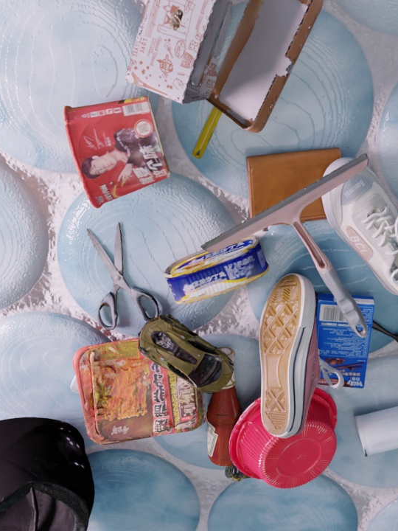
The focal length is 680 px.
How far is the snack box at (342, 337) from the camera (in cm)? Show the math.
Edge pixels: (354, 296), (347, 387)
True span ≈ 14.0 cm
Span in the image = sqrt((354 - 347)^2 + (387 - 296)^2) = 91 px
Depth = focal length * true span / span in the image = 680 * 14.0 / 91 = 104.6 cm
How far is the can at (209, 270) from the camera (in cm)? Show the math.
Edge pixels: (168, 284), (265, 256)
True span ≈ 14.7 cm
Span in the image = sqrt((265 - 168)^2 + (284 - 256)^2) = 101 px
Depth = focal length * true span / span in the image = 680 * 14.7 / 101 = 99.0 cm
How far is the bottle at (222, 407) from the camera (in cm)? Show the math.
Edge pixels: (232, 349), (214, 464)
True span ≈ 18.7 cm
Span in the image = sqrt((232 - 214)^2 + (464 - 349)^2) = 116 px
Depth = focal length * true span / span in the image = 680 * 18.7 / 116 = 109.6 cm
